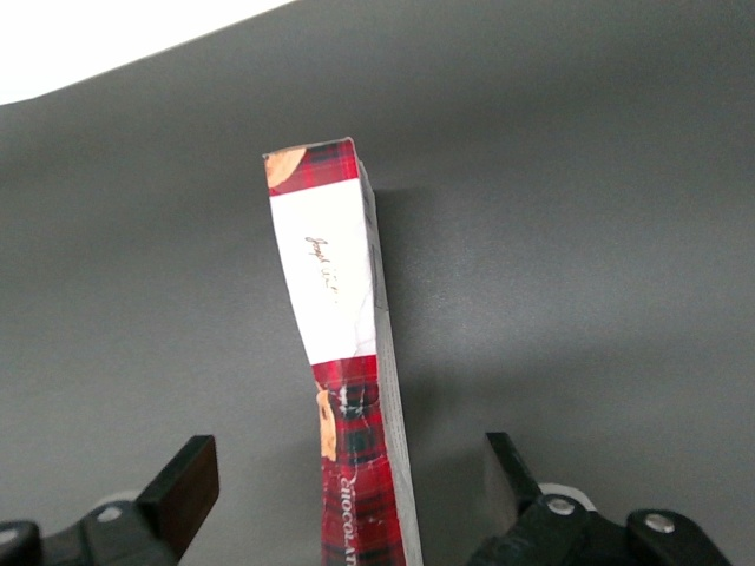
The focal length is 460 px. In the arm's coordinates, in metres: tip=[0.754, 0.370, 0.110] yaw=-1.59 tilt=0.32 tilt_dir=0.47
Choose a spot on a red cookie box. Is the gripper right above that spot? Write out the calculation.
Red cookie box: at (342, 390)
Spot straight below the gripper: (356, 426)
Gap right in the picture ≈ -0.005 m
Gap up in the picture ≈ 0.014 m
Picture right, in the arm's axes = (cos(yaw), sin(yaw)) = (cos(-1.59), sin(-1.59)) = (-0.019, -1.000)
Picture up, in the arm's axes = (-sin(yaw), cos(yaw)) = (1.000, -0.019)
Move = gap right * picture right + gap up * picture up = -0.005 * (-0.019, -1.000) + 0.014 * (1.000, -0.019) = (0.014, 0.005) m
Target = tip + move = (0.754, 0.370) + (0.014, 0.005) = (0.768, 0.375) m
Length of the move = sqrt(0.014^2 + 0.005^2) = 0.015 m
Lined up (within 0.02 m)? 0.015 < 0.02, so yes
